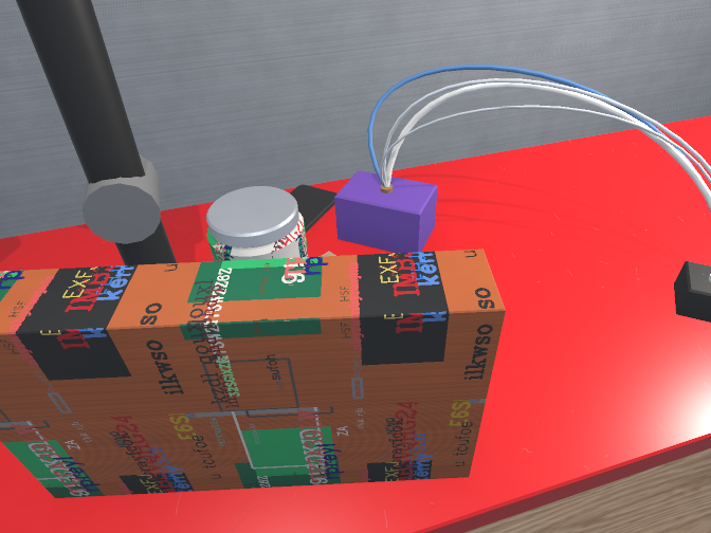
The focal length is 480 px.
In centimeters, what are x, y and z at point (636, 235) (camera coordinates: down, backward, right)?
(-4.0, -61.0, 35.8)

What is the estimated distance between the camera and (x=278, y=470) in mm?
365

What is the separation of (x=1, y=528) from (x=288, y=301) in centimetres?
30.3

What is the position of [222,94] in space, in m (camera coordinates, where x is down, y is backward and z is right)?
(-0.300, -0.851, -0.232)

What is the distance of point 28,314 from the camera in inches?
10.80

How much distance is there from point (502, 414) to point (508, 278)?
0.18 m

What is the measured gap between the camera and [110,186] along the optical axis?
34.8 centimetres

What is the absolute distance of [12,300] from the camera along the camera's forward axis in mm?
284

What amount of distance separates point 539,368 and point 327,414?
0.780 ft

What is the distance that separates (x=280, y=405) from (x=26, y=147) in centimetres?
76.8

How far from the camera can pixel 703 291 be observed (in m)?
0.48

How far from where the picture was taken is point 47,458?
34.6cm

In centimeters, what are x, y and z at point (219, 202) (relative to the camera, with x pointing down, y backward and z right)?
(-5.8, -44.2, -12.3)

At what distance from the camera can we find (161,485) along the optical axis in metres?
0.38

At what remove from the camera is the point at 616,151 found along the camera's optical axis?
782 millimetres

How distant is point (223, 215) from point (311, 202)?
0.883 feet

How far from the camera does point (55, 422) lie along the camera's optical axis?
0.32 metres
